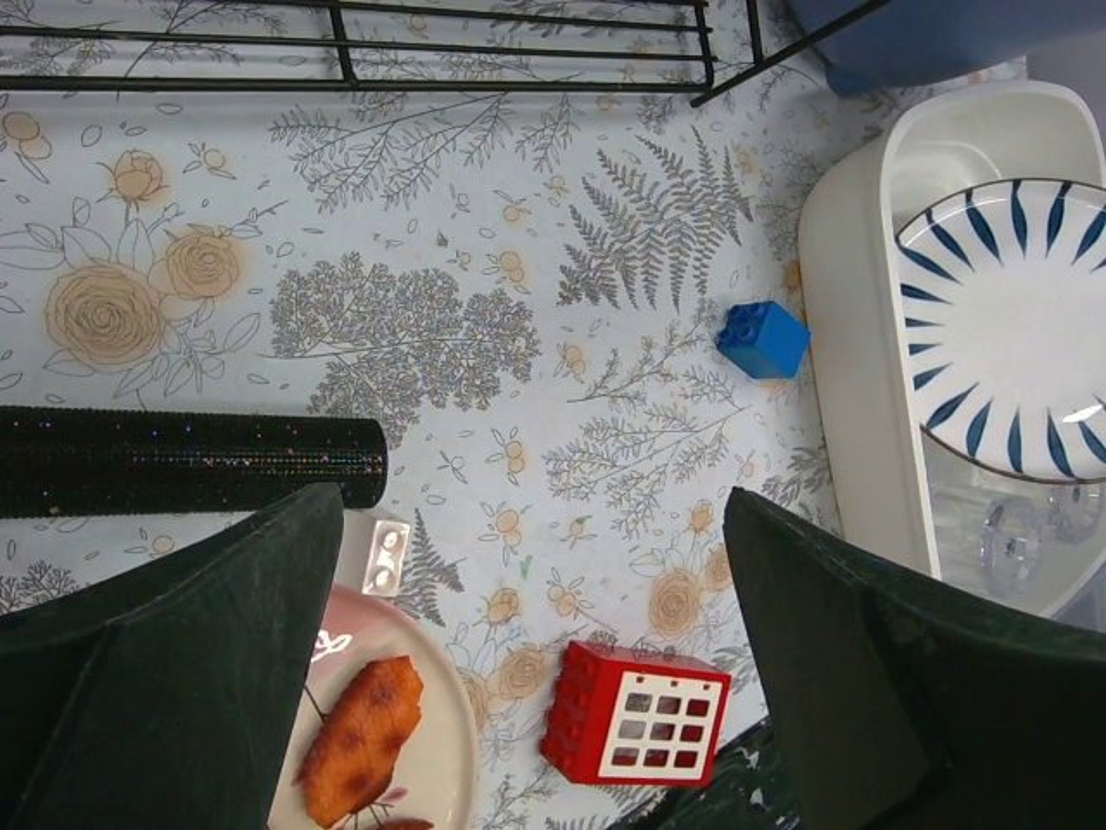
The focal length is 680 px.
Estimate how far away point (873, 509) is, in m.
0.429
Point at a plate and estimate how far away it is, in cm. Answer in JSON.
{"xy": [1004, 260], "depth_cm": 44.3}
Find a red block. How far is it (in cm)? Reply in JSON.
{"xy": [635, 718], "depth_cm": 35.3}
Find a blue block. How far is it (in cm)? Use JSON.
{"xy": [762, 338], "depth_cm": 39.0}
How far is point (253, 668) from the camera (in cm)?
10.5
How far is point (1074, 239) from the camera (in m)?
0.438
